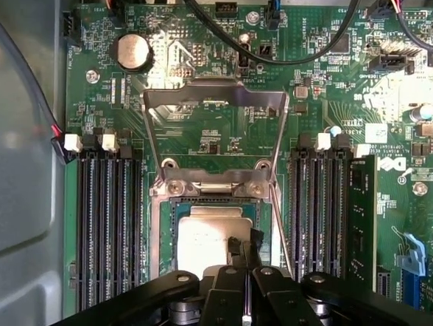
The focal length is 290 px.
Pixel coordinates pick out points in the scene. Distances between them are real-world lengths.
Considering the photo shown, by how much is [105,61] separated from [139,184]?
7.6 centimetres

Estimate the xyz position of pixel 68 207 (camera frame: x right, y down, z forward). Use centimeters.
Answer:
(-8.7, 2.6, 17.1)

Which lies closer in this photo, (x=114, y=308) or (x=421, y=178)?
(x=114, y=308)

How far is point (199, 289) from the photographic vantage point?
101 millimetres

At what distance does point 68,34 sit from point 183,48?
0.065 meters

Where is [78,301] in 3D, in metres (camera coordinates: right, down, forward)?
(-0.081, 0.082, 0.170)

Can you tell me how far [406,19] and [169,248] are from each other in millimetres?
195

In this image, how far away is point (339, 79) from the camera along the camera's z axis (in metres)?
0.170

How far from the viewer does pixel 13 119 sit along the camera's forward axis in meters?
0.133

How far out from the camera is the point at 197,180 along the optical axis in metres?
0.163

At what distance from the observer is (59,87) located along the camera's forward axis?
16.8cm

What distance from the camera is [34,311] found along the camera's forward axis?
15.3cm

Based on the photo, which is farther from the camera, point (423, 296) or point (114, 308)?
point (423, 296)

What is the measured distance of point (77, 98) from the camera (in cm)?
17.3

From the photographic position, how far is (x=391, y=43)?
0.556ft

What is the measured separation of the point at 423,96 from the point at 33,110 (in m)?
0.218

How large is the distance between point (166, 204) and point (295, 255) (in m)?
0.081

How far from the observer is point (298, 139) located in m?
0.155

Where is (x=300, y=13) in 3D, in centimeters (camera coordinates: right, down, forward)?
(5.0, -8.9, 17.1)

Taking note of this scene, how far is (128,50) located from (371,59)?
0.470ft
